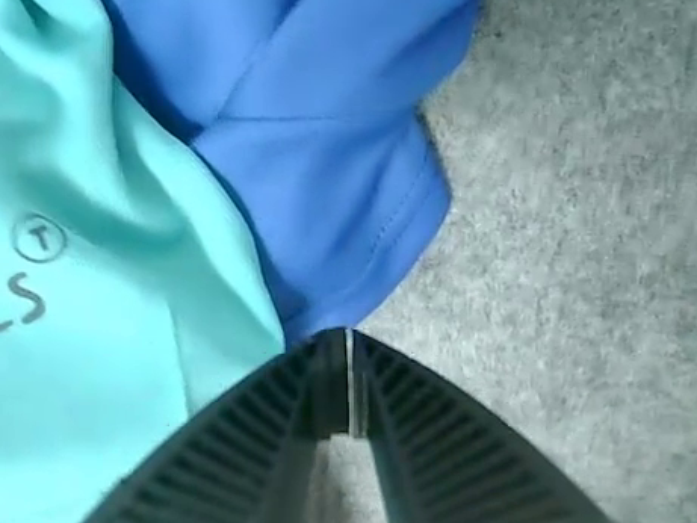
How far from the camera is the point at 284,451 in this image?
0.099 m

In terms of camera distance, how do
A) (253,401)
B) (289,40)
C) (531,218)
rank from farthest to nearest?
1. (531,218)
2. (289,40)
3. (253,401)

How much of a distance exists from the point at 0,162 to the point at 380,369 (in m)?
0.102

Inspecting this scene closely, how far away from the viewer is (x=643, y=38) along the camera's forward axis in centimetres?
19.7

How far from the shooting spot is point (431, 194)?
0.678 ft

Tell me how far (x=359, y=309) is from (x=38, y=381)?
9.2 centimetres

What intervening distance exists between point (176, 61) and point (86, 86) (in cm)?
2.3

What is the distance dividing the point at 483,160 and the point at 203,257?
0.090 metres

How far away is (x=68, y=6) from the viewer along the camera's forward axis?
176 millimetres

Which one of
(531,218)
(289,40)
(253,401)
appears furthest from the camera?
(531,218)

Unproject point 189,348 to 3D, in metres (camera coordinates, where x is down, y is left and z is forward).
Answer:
(0.022, 0.040, 0.176)

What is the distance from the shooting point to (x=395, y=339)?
8.97 inches

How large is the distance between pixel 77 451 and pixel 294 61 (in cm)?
10.5

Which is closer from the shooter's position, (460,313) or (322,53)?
(322,53)

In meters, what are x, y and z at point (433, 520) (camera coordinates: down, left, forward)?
(0.032, -0.010, 0.085)

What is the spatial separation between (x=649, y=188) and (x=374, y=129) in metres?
0.093

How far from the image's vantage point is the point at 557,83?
20.1cm

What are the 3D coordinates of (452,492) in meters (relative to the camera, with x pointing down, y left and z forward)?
(0.030, -0.014, 0.089)

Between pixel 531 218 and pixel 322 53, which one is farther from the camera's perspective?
pixel 531 218

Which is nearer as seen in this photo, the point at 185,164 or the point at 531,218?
the point at 185,164

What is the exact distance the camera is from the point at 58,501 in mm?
164

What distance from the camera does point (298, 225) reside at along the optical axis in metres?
0.187

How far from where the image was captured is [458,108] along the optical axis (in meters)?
0.205
